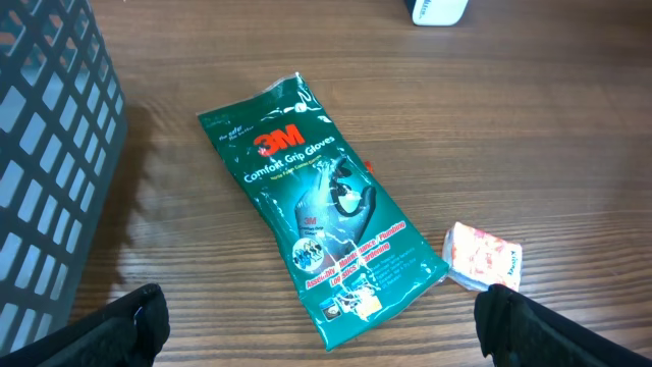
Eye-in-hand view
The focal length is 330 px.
farther one between the surface at <346, 347> and the surface at <436, 233> ... The surface at <436, 233>
the surface at <436, 233> ↔ the surface at <346, 347> distance ... 15.3 centimetres
sensor-to-surface at <368, 159> distance ... 40.1 centimetres
est. distance the surface at <490, 145> to the surface at <606, 296> ... 20.9 centimetres
the surface at <606, 296> distance from lens ... 35.3 centimetres
larger camera distance the surface at <320, 244> or the surface at <490, 145> ... The surface at <490, 145>
